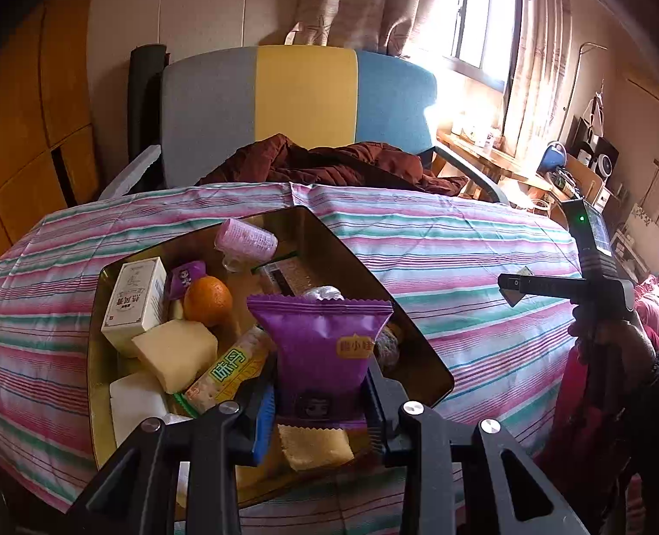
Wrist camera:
Q: Estimate how far from the lens the spot at <187, 122> is.
A: approximately 77.9 cm
Q: As seen in the photo, which lies farther from the camera: the spot at <187, 293> or the spot at <215, 398>?
A: the spot at <187, 293>
Q: From this vantage point, how far off is the spot at <509, 137>?
A: approximately 123.7 cm
Q: How far is the spot at <509, 137> located from the spot at <187, 293>?
A: approximately 183.8 cm
Q: Find the distance between the spot at <500, 276> and the camera.
A: approximately 28.4 cm
Q: Please tell me whether the spot at <227, 353> or the spot at <193, 202> is farther from the camera.
A: the spot at <193, 202>
Q: Based on this photo, what's the distance between the spot at <215, 398> and the spot at <187, 122>?
A: approximately 99.5 cm
